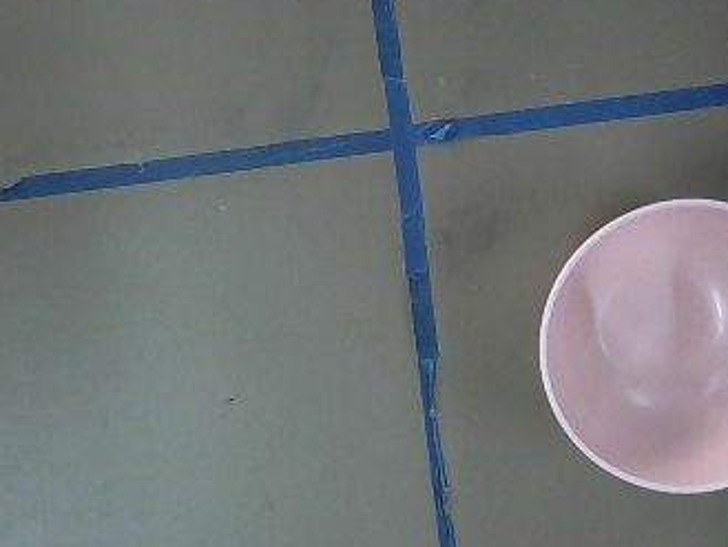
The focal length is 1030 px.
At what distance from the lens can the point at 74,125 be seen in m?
0.46

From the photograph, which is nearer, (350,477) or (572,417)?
(572,417)

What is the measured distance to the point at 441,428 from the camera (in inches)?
18.61

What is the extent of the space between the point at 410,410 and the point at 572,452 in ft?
0.25

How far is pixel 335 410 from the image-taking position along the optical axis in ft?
1.55

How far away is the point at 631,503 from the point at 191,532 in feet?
0.67

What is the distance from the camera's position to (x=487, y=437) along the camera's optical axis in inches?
18.63

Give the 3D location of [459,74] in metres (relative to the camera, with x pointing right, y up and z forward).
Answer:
(0.042, 0.088, 0.449)

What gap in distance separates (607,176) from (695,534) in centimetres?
17.1

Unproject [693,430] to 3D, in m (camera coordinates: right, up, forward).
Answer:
(0.143, -0.068, 0.450)

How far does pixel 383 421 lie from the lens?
47.3 cm

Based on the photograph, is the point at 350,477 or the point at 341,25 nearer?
the point at 341,25

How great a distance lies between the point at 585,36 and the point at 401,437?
198 mm

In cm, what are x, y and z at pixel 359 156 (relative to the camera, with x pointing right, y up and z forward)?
(-0.2, 5.2, 45.5)

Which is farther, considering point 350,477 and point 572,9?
point 350,477

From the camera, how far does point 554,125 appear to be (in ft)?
1.48

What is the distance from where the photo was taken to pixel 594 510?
1.566 feet

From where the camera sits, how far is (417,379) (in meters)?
0.47

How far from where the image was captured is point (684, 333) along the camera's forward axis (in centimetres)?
46.0

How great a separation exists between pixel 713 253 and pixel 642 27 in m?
0.10

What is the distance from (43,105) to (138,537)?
0.662 ft
